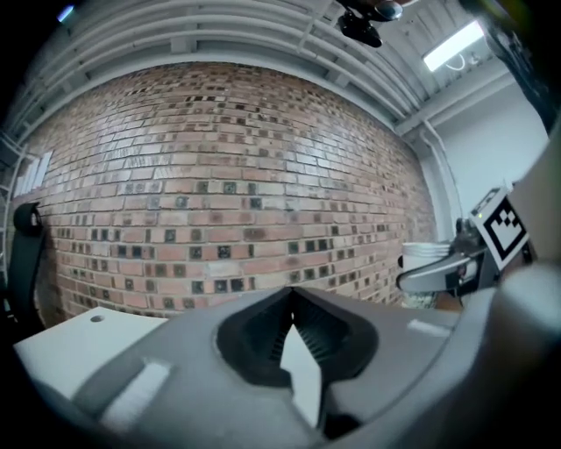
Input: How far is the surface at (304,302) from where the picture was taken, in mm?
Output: Estimated at 86 mm.
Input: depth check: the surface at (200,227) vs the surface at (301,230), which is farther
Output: The farther one is the surface at (301,230).
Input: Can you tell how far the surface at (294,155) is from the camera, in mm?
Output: That's 574 mm.
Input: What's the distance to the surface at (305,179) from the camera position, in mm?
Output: 571 mm from the camera.
